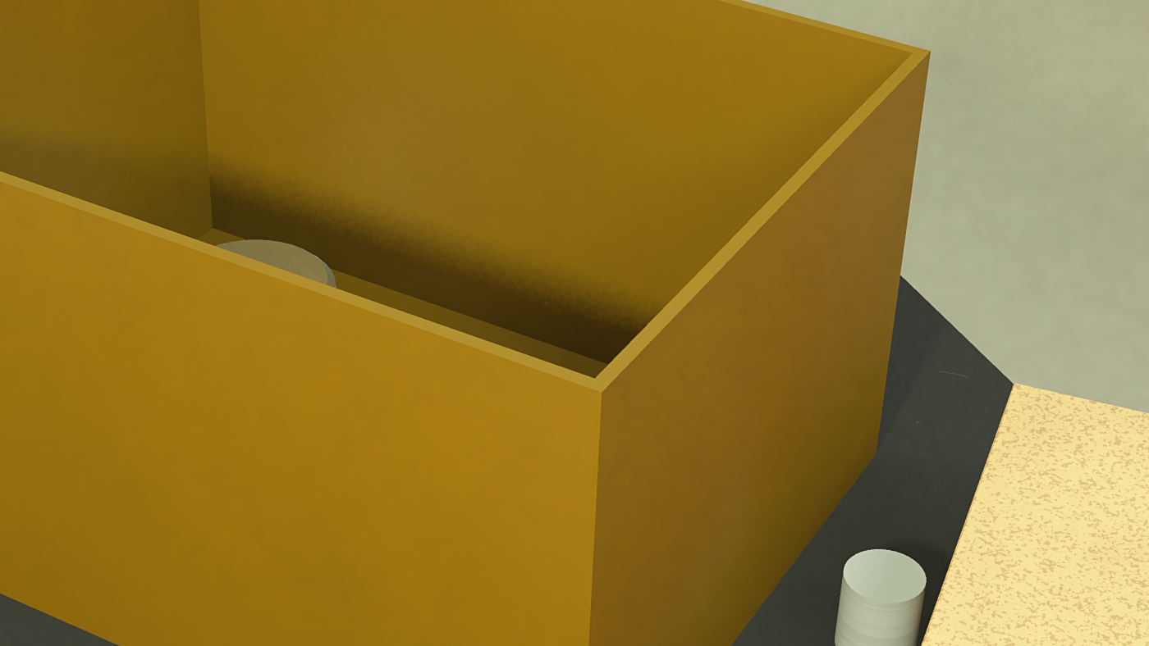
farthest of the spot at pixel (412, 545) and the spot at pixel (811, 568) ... the spot at pixel (811, 568)
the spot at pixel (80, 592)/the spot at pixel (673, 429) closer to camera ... the spot at pixel (673, 429)
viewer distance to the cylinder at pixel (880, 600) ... 97.1 cm
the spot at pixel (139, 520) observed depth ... 93.9 cm
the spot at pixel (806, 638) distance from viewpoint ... 100.8 cm
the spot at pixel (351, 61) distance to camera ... 115.9 cm
